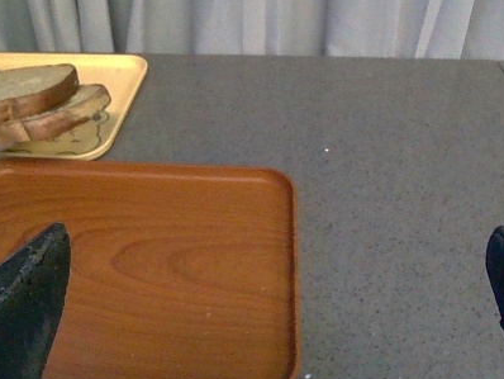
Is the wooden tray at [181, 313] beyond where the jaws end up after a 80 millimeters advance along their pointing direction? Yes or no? Yes.
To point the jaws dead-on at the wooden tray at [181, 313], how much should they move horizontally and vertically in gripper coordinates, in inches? Left 1.9 inches / down 9.0 inches.
